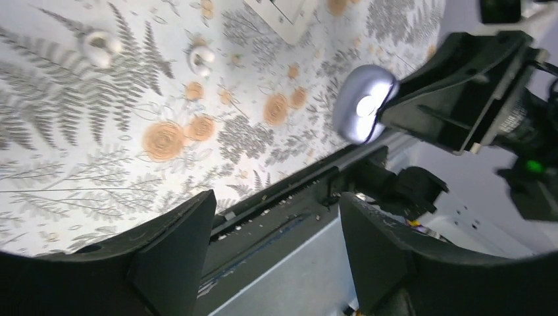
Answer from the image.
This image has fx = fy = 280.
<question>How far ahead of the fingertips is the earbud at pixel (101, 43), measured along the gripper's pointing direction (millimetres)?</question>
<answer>Still 123 mm.</answer>
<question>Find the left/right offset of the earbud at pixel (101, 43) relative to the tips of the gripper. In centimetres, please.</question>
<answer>13.4 cm left to line up with the earbud at pixel (101, 43).</answer>
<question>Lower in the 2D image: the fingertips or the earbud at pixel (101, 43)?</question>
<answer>The fingertips are lower in the 2D image.</answer>
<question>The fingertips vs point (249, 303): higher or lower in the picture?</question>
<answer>In the picture, the fingertips appear higher than point (249, 303).</answer>
